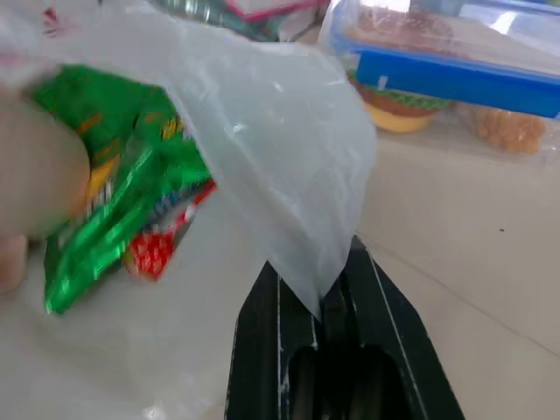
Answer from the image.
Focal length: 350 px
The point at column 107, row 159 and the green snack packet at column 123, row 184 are 0.045 m apart.
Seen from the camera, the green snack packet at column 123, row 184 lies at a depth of 0.165 m.
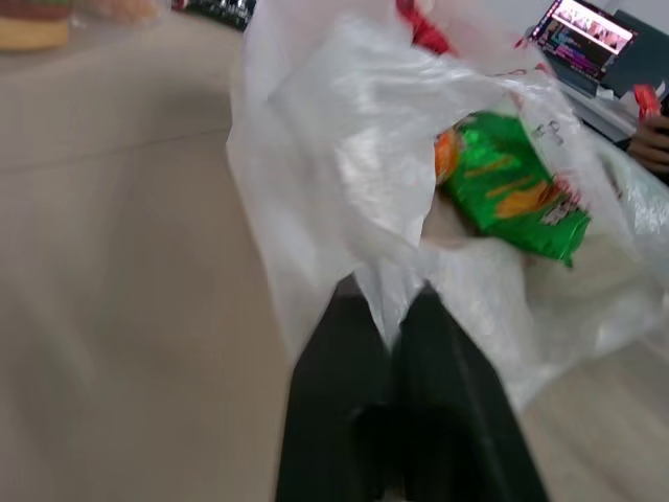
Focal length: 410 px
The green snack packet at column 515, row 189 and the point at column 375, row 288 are 0.233 m apart.
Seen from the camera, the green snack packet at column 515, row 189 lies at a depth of 0.273 m.
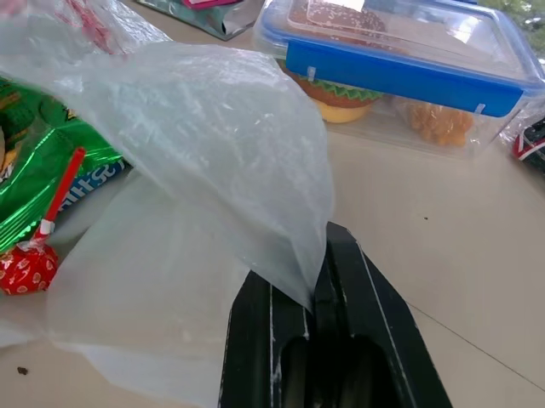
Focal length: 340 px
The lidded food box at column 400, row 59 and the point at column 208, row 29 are 0.222 m apart.
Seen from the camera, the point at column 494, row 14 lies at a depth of 0.268 m.
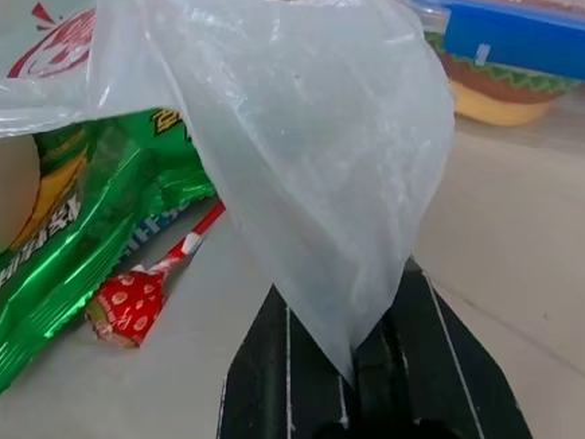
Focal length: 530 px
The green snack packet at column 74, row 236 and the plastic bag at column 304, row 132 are 0.117 m apart.
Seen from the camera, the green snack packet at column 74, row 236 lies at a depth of 0.167 m.
